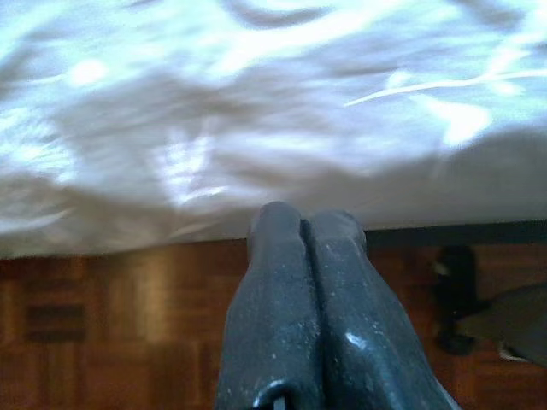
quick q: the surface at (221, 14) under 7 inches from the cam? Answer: no
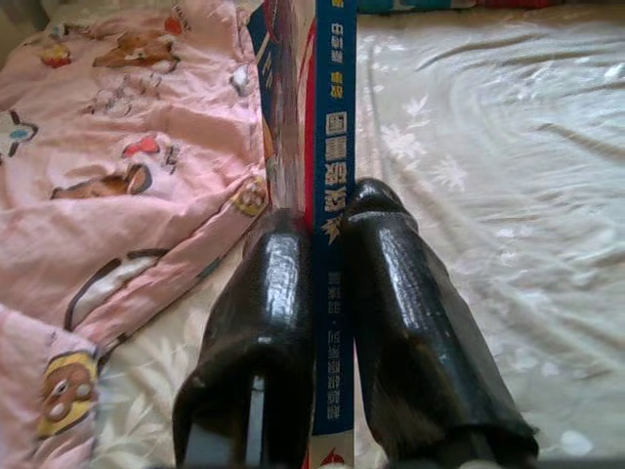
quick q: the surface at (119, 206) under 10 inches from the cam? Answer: no
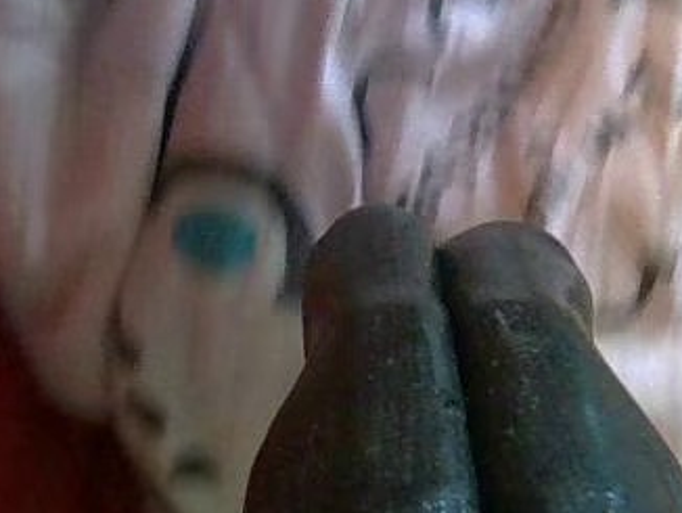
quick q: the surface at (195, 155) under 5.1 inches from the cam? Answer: no
